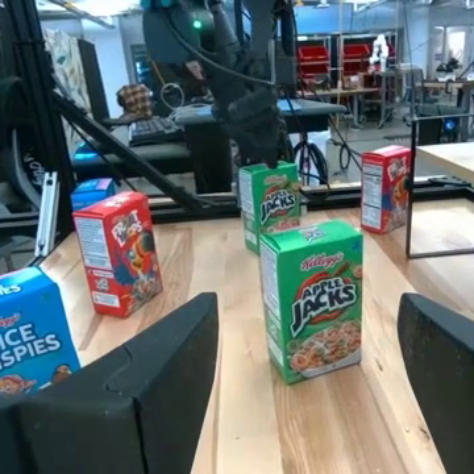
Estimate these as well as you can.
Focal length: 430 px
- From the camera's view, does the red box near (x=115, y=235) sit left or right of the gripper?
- left
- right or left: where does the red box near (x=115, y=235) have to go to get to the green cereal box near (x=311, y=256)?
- right
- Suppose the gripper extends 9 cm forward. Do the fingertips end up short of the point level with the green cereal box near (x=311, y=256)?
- yes
